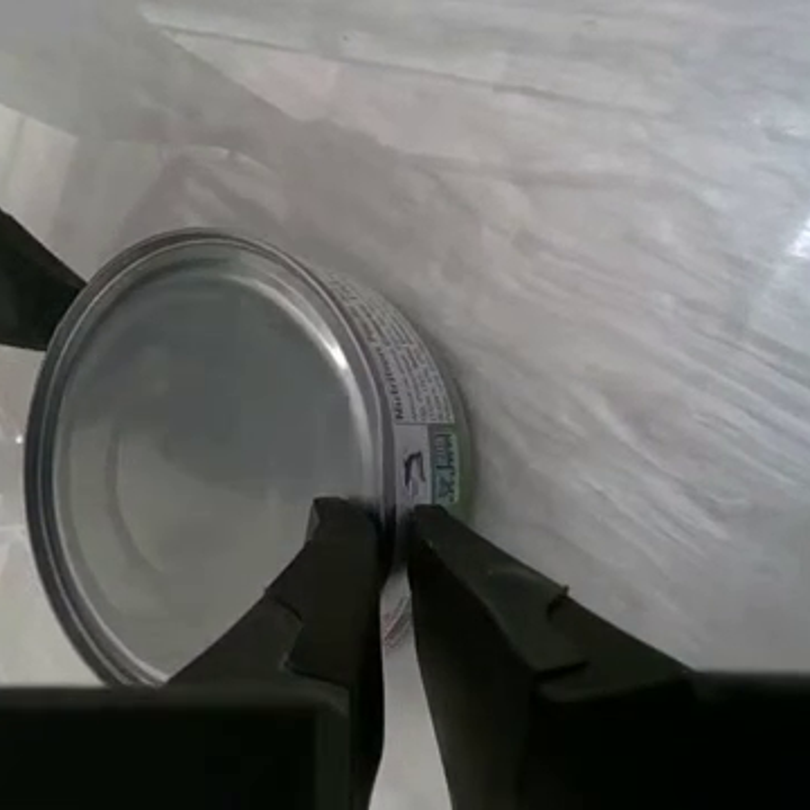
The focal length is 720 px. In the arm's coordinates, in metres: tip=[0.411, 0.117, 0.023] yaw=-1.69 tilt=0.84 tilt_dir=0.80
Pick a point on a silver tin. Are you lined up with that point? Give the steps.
Silver tin: at (246, 394)
Spot straight below the gripper: (392, 529)
Error right in the picture: about -0.031 m
Error up in the picture: about 0.022 m
Picture right, in the arm's axes = (cos(yaw), sin(yaw)) = (cos(-1.69), sin(-1.69)) = (-0.119, -0.993)
Picture up, in the arm's axes = (-sin(yaw), cos(yaw)) = (0.993, -0.119)
Move = error right * picture right + error up * picture up = -0.031 * (-0.119, -0.993) + 0.022 * (0.993, -0.119) = (0.026, 0.028) m
Goal = tip + move = (0.411, 0.117) + (0.026, 0.028) = (0.437, 0.145) m
Distance to move = sqrt(0.026^2 + 0.028^2) = 0.038 m
Lined up (within 0.02 m)? 0.038 >= 0.02, so no
